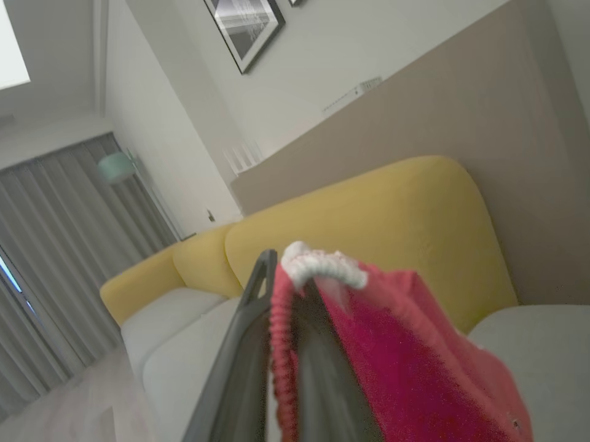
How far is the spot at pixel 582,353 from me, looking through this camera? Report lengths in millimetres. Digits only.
421

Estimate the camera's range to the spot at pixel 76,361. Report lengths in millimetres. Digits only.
2705

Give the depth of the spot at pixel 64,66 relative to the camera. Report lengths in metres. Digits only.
2.322

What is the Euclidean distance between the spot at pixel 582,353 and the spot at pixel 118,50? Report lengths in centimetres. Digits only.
272.6

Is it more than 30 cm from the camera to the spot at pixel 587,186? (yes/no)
Yes.

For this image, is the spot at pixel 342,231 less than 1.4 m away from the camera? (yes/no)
Yes.

